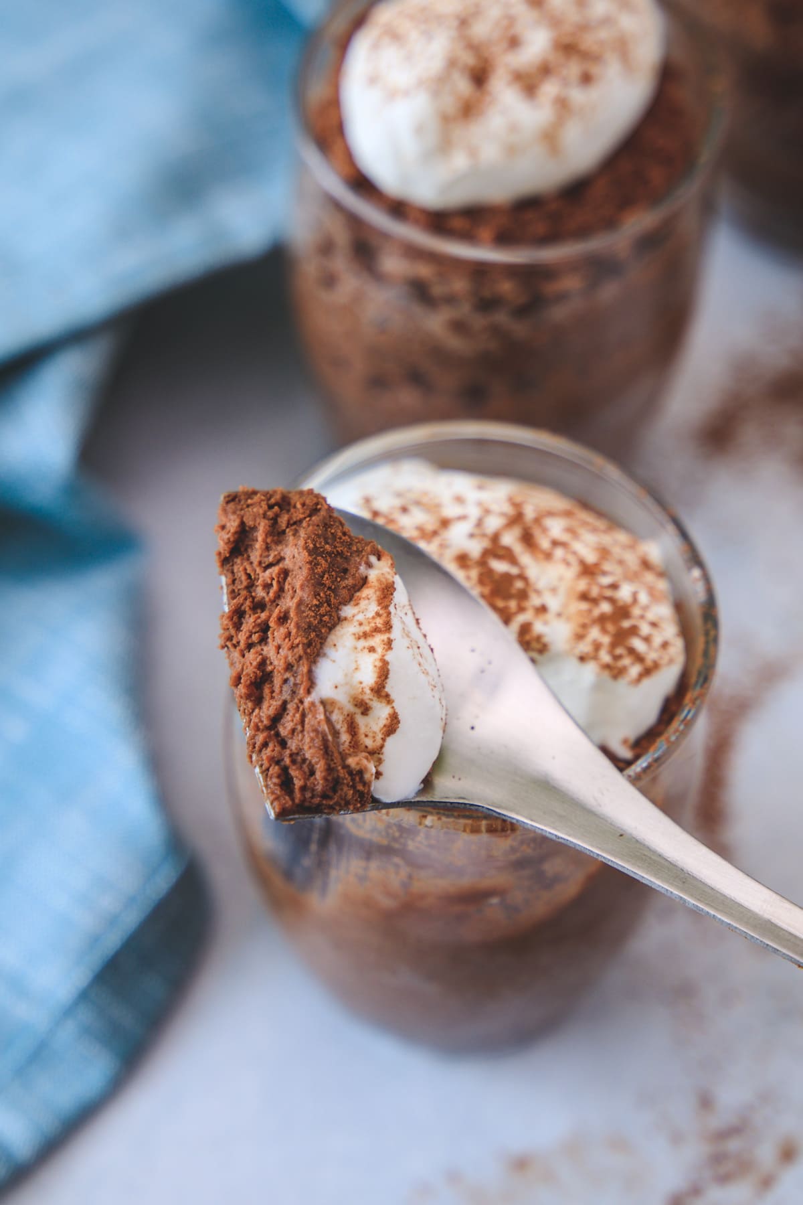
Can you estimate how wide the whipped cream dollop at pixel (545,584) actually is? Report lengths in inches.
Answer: About 2 in, judging by the image.
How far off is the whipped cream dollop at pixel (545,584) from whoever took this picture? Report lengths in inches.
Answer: 10 in or so.
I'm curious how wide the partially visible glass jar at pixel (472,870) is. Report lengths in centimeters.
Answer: I'd estimate 7 cm.
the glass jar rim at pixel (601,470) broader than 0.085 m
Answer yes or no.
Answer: No
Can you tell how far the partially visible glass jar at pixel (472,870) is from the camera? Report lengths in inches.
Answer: 10 in or so.
